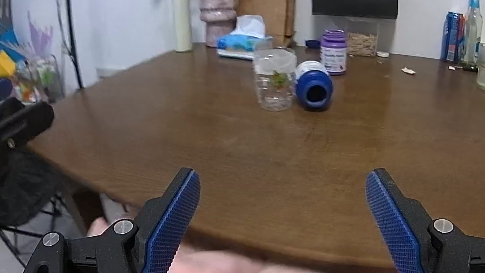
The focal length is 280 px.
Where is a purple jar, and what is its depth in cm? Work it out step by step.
Pixel: (333, 52)
Opposite edges: (320, 52), (347, 52)
Apparent size = 347 - 320 = 27 px
Physical size ≈ 6.3 cm
Distance from the camera = focal length · physical size / apparent size = 280 · 6.3 / 27 = 65.3 cm
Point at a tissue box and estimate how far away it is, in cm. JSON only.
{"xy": [244, 41], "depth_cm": 74.6}
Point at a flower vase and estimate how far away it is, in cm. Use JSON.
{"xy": [218, 12], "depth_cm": 87.8}
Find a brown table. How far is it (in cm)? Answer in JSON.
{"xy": [332, 151], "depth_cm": 34.1}
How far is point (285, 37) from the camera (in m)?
0.867
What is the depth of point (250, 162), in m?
0.319
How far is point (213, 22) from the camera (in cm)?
89.6
